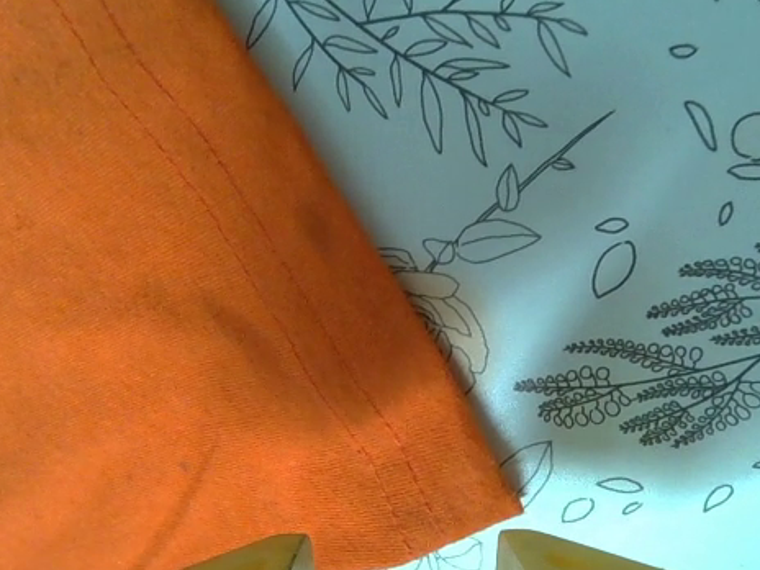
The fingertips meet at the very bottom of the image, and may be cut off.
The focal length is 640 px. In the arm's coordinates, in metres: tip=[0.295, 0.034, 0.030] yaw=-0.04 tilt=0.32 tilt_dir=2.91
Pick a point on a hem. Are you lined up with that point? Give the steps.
Hem: at (426, 484)
Spot straight below the gripper: (438, 484)
Gap right in the picture ≈ -0.002 m
Gap up in the picture ≈ 0.000 m
Picture right, in the arm's axes = (cos(yaw), sin(yaw)) = (cos(-0.04), sin(-0.04)) = (0.999, -0.040)
Picture up, in the arm's axes = (-sin(yaw), cos(yaw)) = (0.040, 0.999)
Move = gap right × picture right + gap up × picture up = -0.002 × (0.999, -0.040) + 0.000 × (0.040, 0.999) = (-0.002, 0.000) m
Target = tip + move = (0.295, 0.034) + (-0.002, 0.000) = (0.293, 0.034) m
Distance to move = √((-0.002)² + 0.000²) = 0.002 m
Lined up (within 0.02 m)? 0.002 < 0.02, so yes
